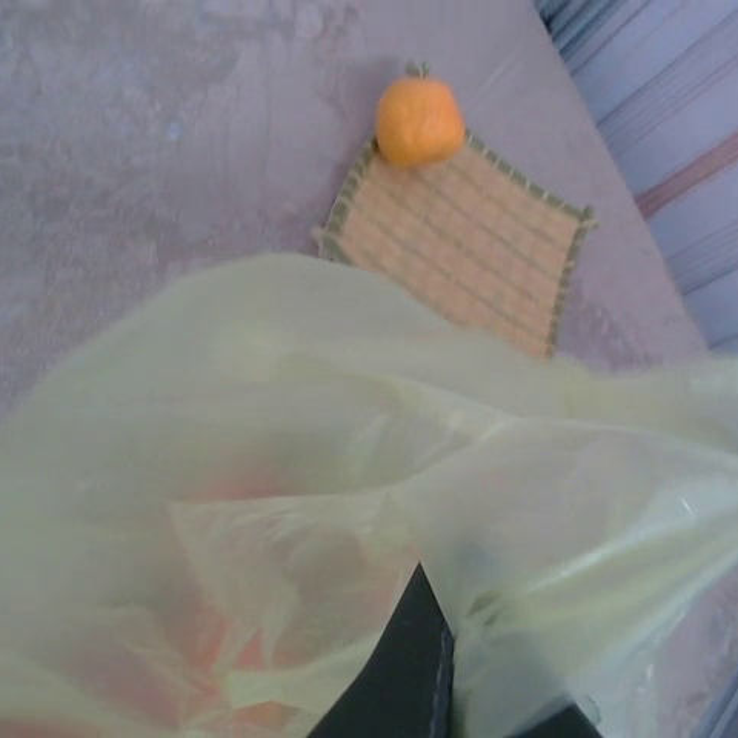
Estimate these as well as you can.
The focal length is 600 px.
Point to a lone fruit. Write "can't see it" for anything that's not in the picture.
(418, 122)
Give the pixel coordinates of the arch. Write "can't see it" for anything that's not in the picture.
can't see it
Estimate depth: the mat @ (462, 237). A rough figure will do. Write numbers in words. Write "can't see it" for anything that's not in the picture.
forty-nine centimetres
